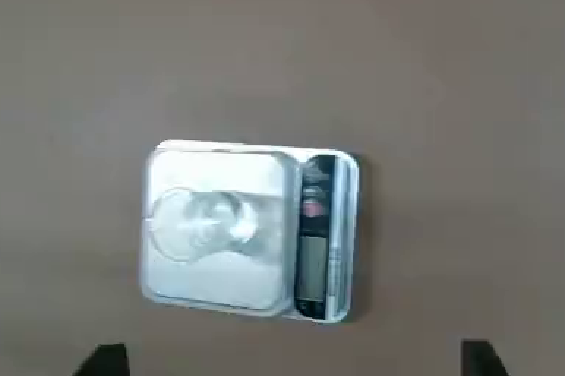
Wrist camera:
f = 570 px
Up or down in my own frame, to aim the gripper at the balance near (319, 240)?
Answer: down
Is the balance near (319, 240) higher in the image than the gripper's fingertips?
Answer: yes
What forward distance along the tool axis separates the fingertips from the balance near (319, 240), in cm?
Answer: approximately 32.3 cm
